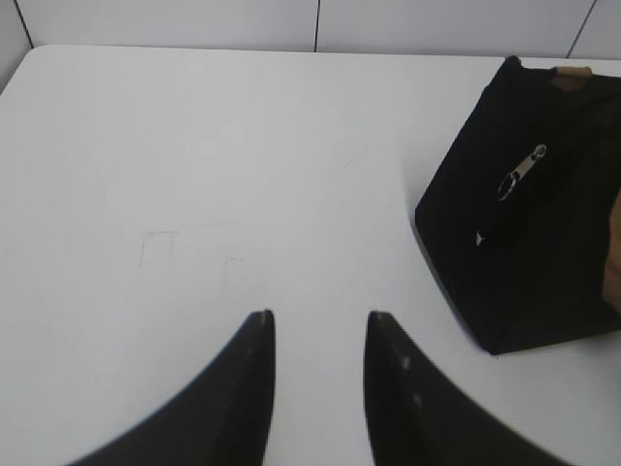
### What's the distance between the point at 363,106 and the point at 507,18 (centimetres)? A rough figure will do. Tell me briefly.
From the point at 363,106 to the point at 507,18 it is 24 centimetres.

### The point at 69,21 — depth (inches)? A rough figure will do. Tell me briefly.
Looking through the camera, the point at 69,21 is about 23 inches away.

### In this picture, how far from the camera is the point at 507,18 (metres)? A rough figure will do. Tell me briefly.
The point at 507,18 appears at a camera distance of 0.62 metres.

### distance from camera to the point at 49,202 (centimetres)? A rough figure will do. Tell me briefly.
The point at 49,202 has a depth from the camera of 42 centimetres.

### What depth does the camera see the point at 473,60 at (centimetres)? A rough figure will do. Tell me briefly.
The point at 473,60 is at a depth of 64 centimetres.

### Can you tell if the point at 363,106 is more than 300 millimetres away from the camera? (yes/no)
yes

